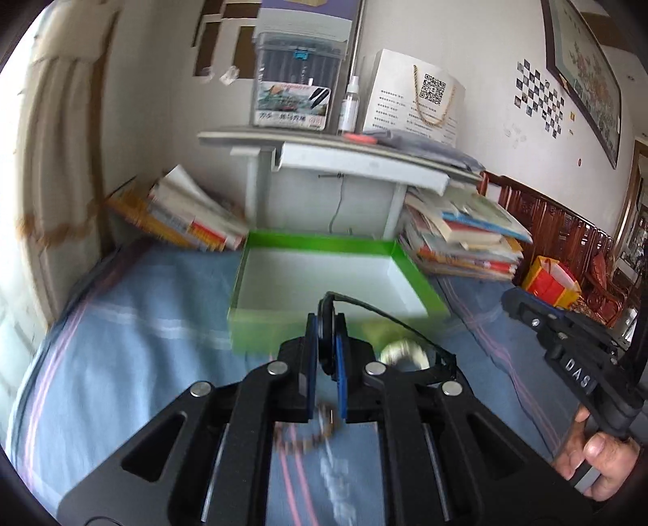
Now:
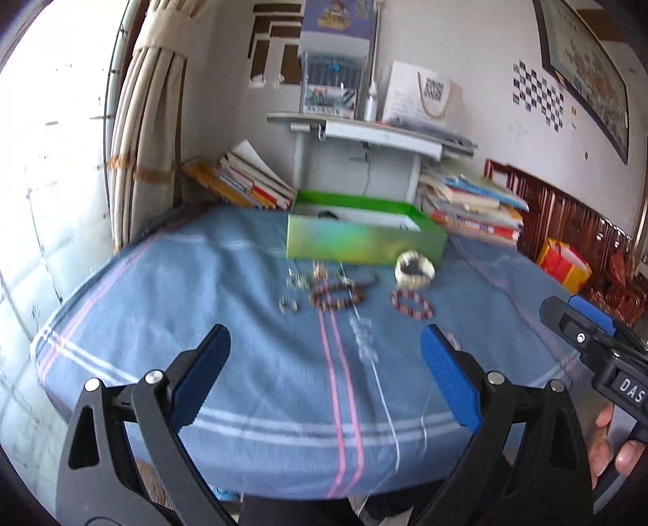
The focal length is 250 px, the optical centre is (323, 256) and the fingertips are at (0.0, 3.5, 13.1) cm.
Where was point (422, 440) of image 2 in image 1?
out of view
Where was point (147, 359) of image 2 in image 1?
out of view
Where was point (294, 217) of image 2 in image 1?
[238, 315]
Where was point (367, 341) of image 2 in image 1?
[344, 494]
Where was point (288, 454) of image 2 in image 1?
out of view
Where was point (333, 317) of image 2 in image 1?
[300, 462]
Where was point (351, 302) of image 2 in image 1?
[322, 436]
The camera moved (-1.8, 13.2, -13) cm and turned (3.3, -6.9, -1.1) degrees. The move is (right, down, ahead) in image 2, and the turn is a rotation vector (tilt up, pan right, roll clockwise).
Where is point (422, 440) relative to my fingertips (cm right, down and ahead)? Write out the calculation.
Same point in image 1: out of view, so can't triangulate
Depth by eye ≈ 15.4 cm
Right of the camera ≈ 8.2 cm
Down from the camera ≈ 15.4 cm
From the fingertips = (right, down, depth) - fingertips = (8.2, 15.4, 15.4) - (0.0, 3.5, 13.1) = (8.2, 11.9, 2.3) cm
Between the fingers? no
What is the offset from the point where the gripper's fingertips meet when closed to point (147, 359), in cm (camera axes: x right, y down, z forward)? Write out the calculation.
Same point in image 1: out of view, so can't triangulate
Depth by eye ≈ 19.0 cm
Right of the camera ≈ -17.8 cm
Down from the camera ≈ 10.3 cm
From the fingertips = (right, down, depth) - fingertips = (-17.8, 10.3, 19.0) - (0.0, 3.5, 13.1) = (-17.8, 6.8, 5.9) cm
Between the fingers? no
